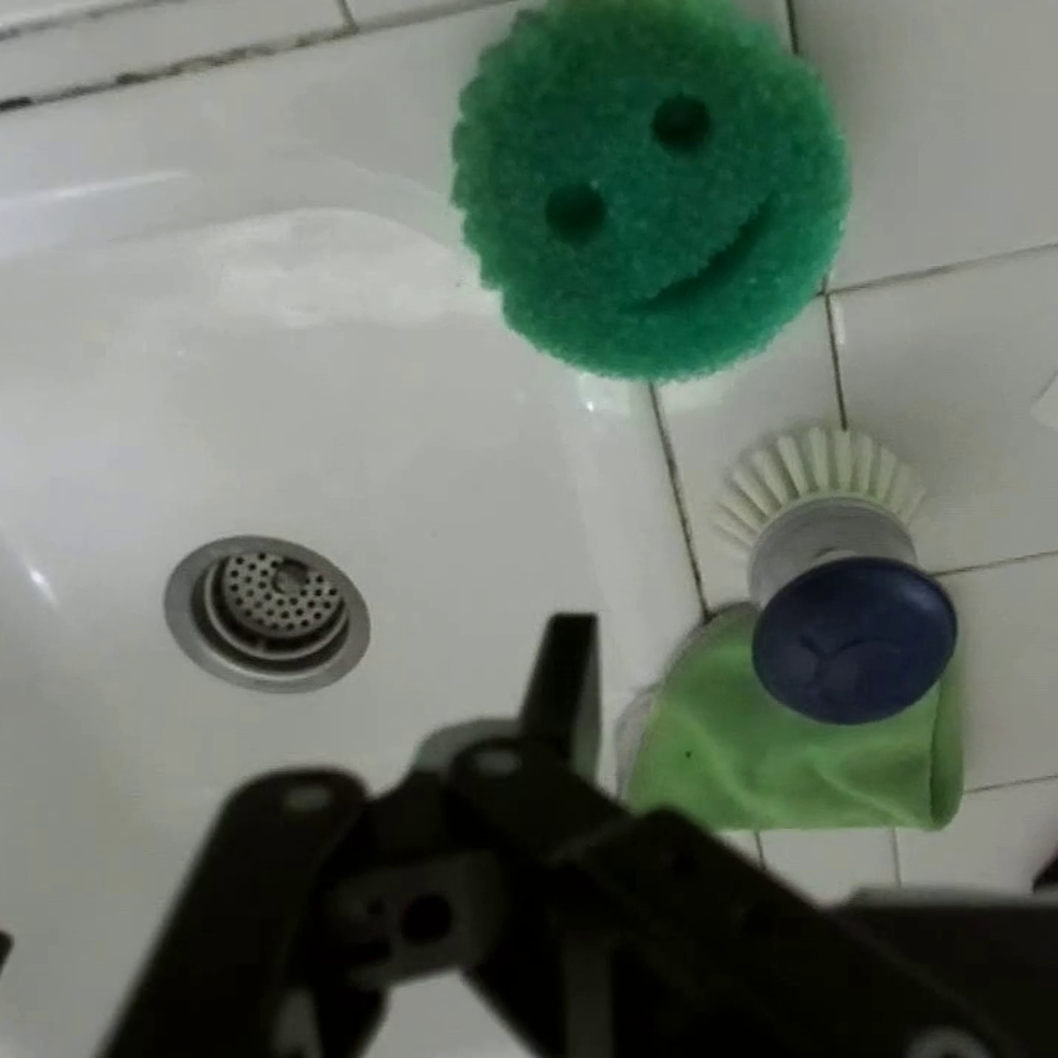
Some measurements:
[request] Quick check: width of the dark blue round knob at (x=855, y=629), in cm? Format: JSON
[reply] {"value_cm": 5.5}
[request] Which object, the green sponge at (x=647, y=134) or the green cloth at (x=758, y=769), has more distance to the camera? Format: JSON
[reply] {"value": "green cloth"}
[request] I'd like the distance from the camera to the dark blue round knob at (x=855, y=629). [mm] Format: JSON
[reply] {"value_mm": 289}
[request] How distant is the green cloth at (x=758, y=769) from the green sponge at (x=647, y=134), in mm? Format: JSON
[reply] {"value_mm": 231}
